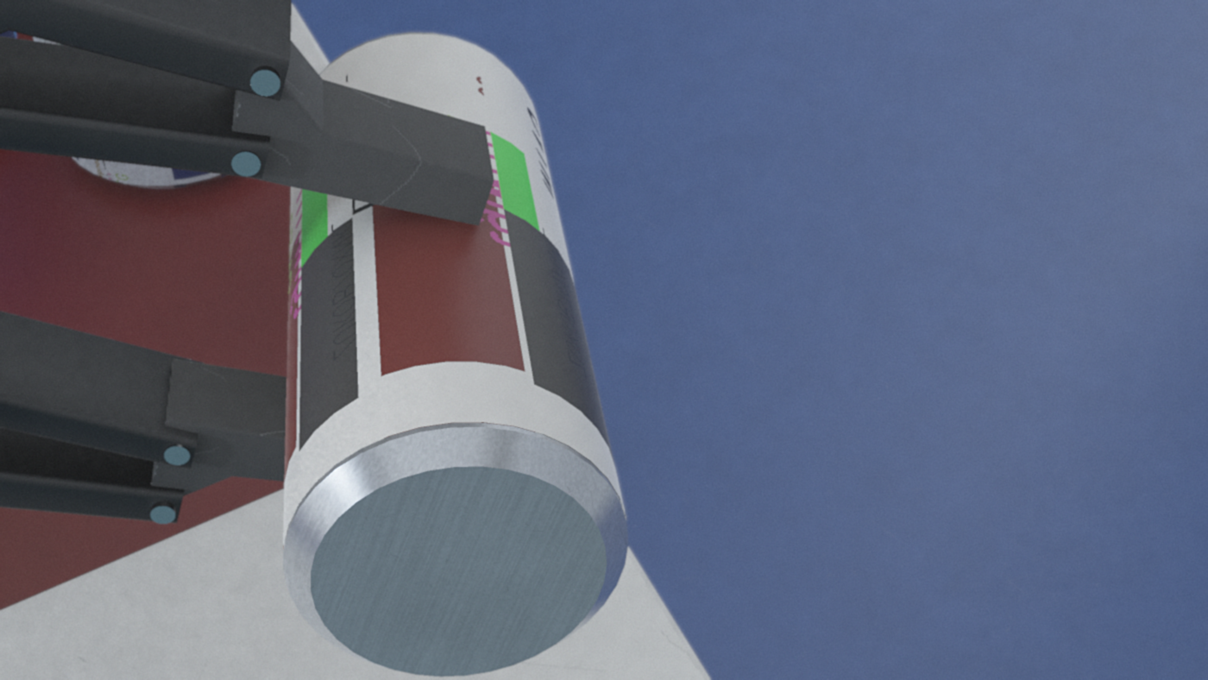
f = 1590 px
Operator: Tell me if the can at pixel [444, 401] is farther away than the spot at pixel [775, 222].
Robot: no
Operator: What is the distance between the spot at pixel [600, 374] and the can at pixel [444, 401], measured point to point? I need it in centimeters. Roughly is fine.
Robot: 117 cm
Operator: Tell me how far into the scene the spot at pixel [600, 374] sits, measured from the camera. I need it in centimeters. Roughly is fine.
Robot: 141 cm
Operator: What's the distance to the spot at pixel [1007, 95] from the camera position? I need it in centimeters. Roughly is fine.
Robot: 171 cm
Operator: What's the depth to the spot at pixel [520, 404]? I need it in centimeters. Roughly is fine.
Robot: 24 cm
Operator: Is it the case that the spot at pixel [533, 306] lies farther from the camera than the spot at pixel [1127, 116]?
Robot: no
Operator: From where this photo was taken, how far away is the spot at pixel [417, 542]? I need it in centimeters. Roughly is fine.
Robot: 24 cm
